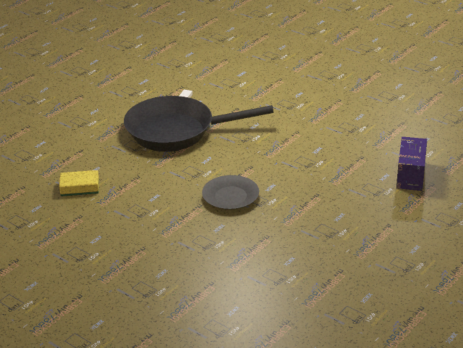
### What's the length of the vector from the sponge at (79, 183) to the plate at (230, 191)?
About 38 centimetres

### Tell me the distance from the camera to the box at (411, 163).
About 253 centimetres

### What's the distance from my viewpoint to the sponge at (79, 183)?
About 258 centimetres

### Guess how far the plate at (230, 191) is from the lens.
About 258 centimetres

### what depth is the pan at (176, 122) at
About 285 centimetres

